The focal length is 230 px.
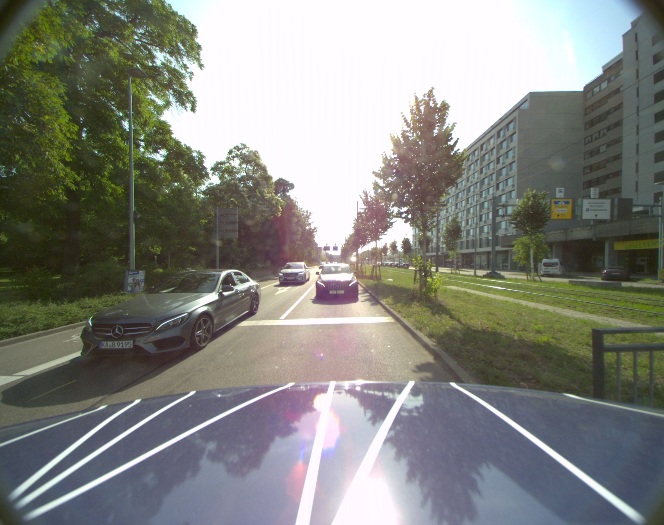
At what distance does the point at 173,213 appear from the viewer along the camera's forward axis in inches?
488

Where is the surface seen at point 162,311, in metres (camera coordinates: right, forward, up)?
(-3.10, 4.22, -0.83)

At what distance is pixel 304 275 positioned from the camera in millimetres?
16736

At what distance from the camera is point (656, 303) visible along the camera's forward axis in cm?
911

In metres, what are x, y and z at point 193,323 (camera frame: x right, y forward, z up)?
(-2.52, 4.19, -1.04)

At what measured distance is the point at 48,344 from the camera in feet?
16.9

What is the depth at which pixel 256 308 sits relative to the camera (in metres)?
7.22

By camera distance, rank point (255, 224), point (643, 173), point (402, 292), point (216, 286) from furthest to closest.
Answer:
point (643, 173)
point (255, 224)
point (402, 292)
point (216, 286)

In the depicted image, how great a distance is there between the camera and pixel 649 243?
2621cm

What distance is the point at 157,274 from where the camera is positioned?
11.9m

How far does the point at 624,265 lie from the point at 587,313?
41915 millimetres

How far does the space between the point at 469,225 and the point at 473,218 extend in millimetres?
2793

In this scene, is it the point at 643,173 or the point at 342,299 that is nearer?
the point at 342,299

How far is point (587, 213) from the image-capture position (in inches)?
813

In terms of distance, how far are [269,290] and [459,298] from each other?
10.3 metres

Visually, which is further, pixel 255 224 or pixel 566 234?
pixel 566 234

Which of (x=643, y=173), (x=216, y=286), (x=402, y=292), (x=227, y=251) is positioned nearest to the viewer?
(x=216, y=286)

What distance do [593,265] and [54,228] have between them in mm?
80293

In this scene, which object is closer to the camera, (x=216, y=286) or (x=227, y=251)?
(x=216, y=286)

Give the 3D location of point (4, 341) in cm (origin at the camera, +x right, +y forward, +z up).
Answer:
(-672, 477, -155)

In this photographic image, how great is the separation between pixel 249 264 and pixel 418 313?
19116mm

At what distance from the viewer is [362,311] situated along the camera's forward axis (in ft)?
25.8

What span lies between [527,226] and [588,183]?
4455 centimetres
